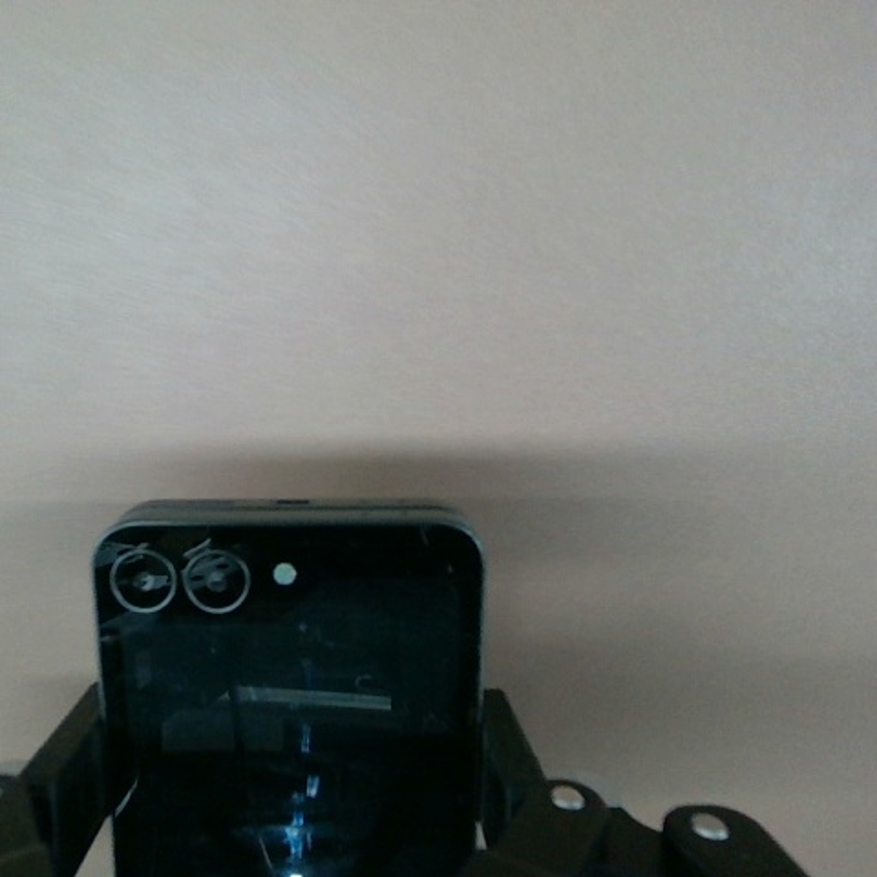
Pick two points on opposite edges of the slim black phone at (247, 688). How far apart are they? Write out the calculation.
Actual span ~ 7.0 cm
Opposite edges: (101, 688), (479, 688)
Apparent span = 479 - 101 = 378 px
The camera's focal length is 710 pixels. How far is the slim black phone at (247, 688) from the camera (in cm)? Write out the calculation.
Depth = focal length * actual span / apparent span = 710 * 7.0 / 378 = 13.1 cm
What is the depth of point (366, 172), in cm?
17.2
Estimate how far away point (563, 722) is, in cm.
19.3
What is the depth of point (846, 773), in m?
0.196
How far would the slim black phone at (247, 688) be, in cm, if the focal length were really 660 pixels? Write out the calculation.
Depth = focal length * actual span / apparent span = 660 * 7.0 / 378 = 12.2 cm
